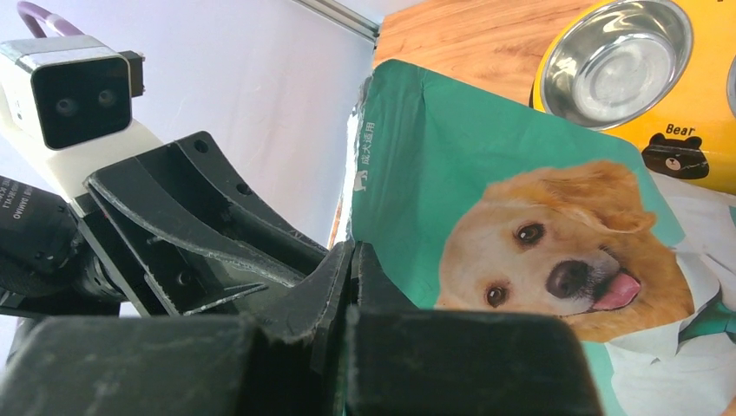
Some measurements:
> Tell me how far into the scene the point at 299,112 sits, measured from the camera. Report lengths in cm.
~83.6 centimeters
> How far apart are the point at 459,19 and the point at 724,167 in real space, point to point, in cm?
~45.8 centimeters
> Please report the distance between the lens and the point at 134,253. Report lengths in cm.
~16.4 centimeters
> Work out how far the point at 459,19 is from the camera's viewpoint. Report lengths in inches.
~24.9 inches
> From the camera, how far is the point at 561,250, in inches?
~7.1 inches
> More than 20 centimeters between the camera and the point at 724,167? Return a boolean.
true
